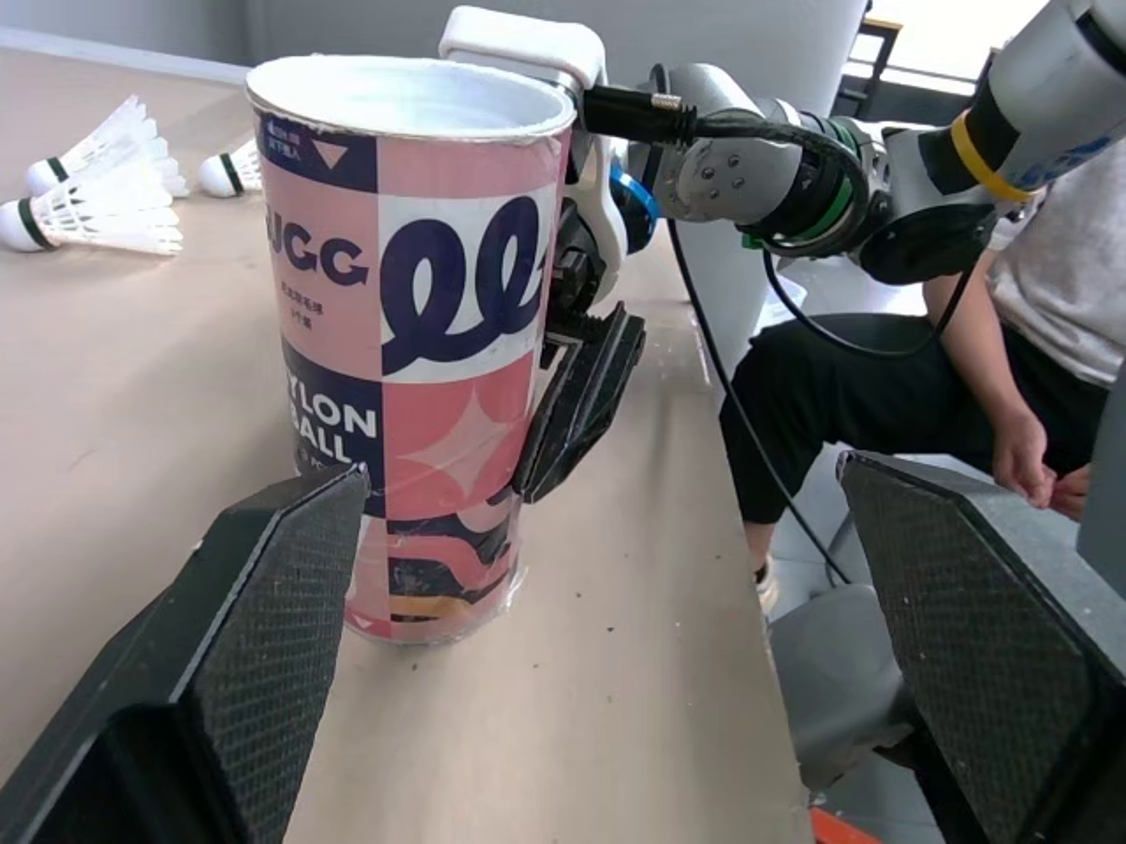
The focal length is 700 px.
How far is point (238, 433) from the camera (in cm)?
26.7
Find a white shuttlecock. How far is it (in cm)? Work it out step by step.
Location: (229, 174)
Endpoints: (226, 154), (234, 195)
Span in the image = sqrt((234 - 226)^2 + (195 - 154)^2) = 42 px
Physical span: about 2.6 cm
Distance from the camera = focal length * physical span / span in the image = 700 * 2.6 / 42 = 43.3 cm
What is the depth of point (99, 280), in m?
0.346
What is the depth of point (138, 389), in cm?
28.1
